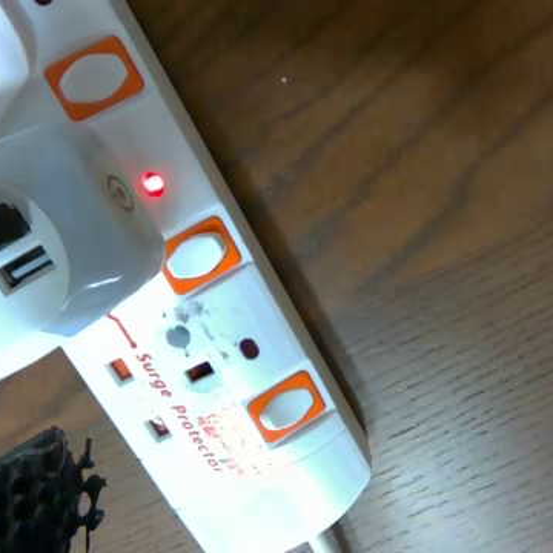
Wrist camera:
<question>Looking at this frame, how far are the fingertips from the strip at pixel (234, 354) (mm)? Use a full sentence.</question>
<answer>The strip at pixel (234, 354) sits 60 mm from the gripper's fingertips.</answer>
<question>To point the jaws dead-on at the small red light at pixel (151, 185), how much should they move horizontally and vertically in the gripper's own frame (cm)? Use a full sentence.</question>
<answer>The alignment correction needed for the small red light at pixel (151, 185) in the gripper's frame is 4.3 cm to the left and 3.6 cm up.</answer>
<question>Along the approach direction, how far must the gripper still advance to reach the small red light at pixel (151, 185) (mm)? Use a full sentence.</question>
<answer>Measured along the approach axis, the fingertips are short of the small red light at pixel (151, 185) by 65 mm.</answer>
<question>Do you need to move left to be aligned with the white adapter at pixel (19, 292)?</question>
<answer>Yes.</answer>
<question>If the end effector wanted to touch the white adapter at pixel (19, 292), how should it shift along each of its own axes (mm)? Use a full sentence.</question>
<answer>The TCP reaches the white adapter at pixel (19, 292) after a tool-frame translation of 64 mm to the left, 21 mm up and 27 mm forward.</answer>
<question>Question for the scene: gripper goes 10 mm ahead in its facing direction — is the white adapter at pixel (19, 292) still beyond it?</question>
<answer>Yes.</answer>
